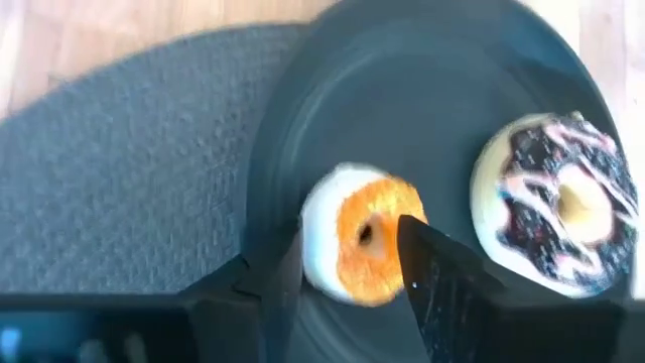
### How much approach distance remains between the fingertips and the orange donut at column 360, row 245? Tell me briefly.
Approx. 0.005m.

### Across and up/down, how far is the orange donut at column 360, row 245 from where the TCP is pointing? Answer in a sentence.
Go 0.003m to the right and 0.007m down.

